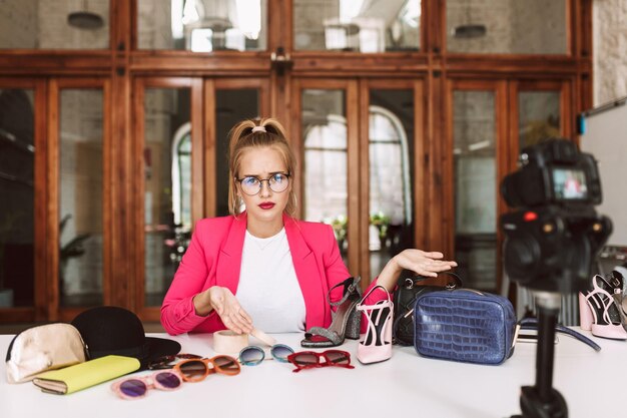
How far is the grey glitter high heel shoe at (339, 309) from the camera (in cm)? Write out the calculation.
Edges: (339, 282), (339, 345)
True size across the line of sight ~ 18.2 cm
Size in the image = 345 - 282 = 63 px
Focal length ~ 520 px
Distance from the camera = focal length * true size / size in the image = 520 * 18.2 / 63 = 150.2 cm
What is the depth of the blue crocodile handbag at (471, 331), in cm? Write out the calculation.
Edges: (414, 326), (516, 326)
True size across the line of sight ~ 24.9 cm
Size in the image = 516 - 414 = 102 px
Distance from the camera = focal length * true size / size in the image = 520 * 24.9 / 102 = 126.9 cm
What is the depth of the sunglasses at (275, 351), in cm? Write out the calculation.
Edges: (238, 356), (294, 352)
True size across the line of sight ~ 13.6 cm
Size in the image = sqrt((294 - 238)**2 + (356 - 352)**2) = 56 px
Distance from the camera = focal length * true size / size in the image = 520 * 13.6 / 56 = 126.3 cm
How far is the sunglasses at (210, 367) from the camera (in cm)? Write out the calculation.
Edges: (176, 372), (240, 364)
True size across the line of sight ~ 14.2 cm
Size in the image = sqrt((240 - 176)**2 + (372 - 364)**2) = 64 px
Distance from the camera = focal length * true size / size in the image = 520 * 14.2 / 64 = 115.4 cm
